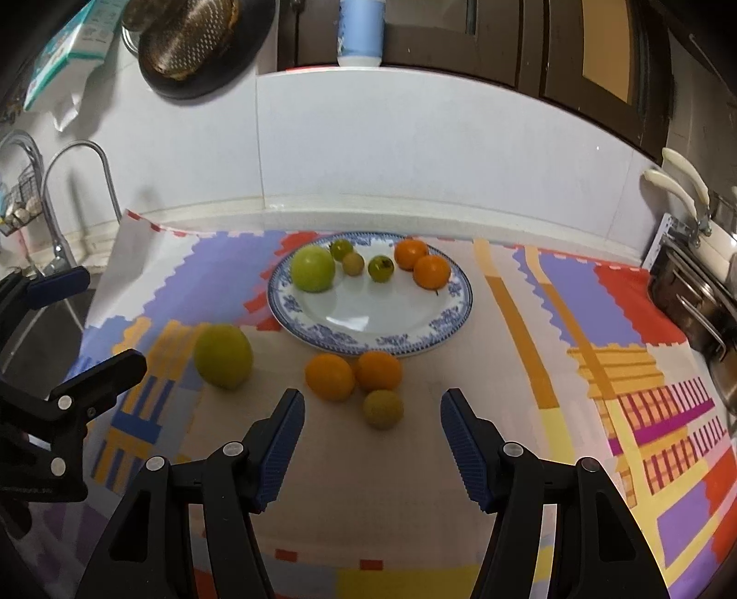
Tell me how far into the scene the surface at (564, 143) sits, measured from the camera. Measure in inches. Its depth is about 11.2 in.
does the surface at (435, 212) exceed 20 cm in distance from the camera yes
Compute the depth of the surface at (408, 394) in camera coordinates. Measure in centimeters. I'd estimate 21.3 cm.
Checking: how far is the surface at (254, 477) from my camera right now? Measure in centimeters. Somewhere near 6.5 cm.
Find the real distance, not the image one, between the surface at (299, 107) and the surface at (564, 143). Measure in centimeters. ~37.3 cm
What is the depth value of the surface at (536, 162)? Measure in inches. Roughly 12.3 in from the viewpoint.
